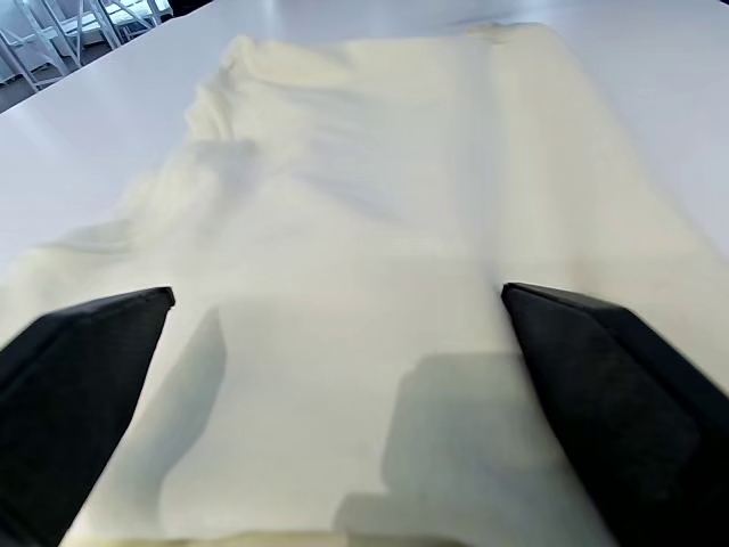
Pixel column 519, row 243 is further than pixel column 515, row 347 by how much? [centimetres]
About 2.7 cm.
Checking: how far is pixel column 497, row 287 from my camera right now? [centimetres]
About 9.8 cm.
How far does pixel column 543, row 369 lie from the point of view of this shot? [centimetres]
About 7.7 cm.
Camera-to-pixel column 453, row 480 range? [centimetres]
About 7.6 cm.
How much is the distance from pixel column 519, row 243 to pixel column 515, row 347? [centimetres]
About 4.2 cm.
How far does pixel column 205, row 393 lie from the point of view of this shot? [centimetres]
About 9.5 cm.
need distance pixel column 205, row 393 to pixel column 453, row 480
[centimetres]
About 6.7 cm.
